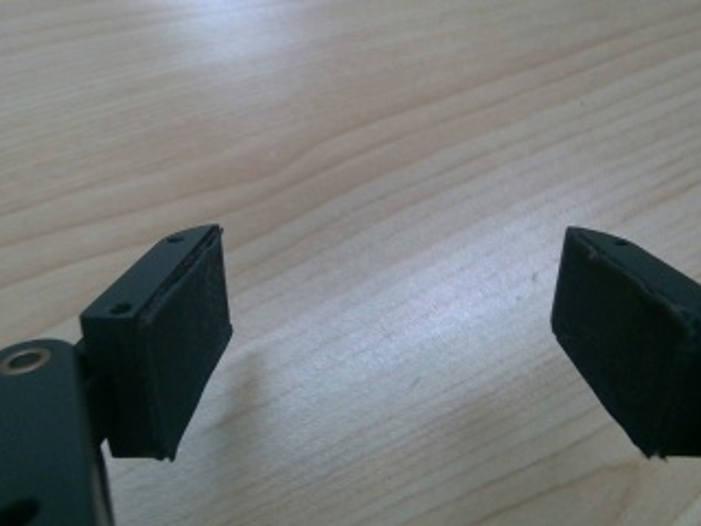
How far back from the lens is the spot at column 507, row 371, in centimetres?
about 12.7 centimetres

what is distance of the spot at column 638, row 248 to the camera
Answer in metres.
about 0.089 metres

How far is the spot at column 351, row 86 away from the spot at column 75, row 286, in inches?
about 4.5 inches

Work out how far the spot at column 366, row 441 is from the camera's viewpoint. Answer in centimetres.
about 11.6 centimetres

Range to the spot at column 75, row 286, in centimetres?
about 13.3 centimetres

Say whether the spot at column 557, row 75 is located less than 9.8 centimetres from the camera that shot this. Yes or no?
no

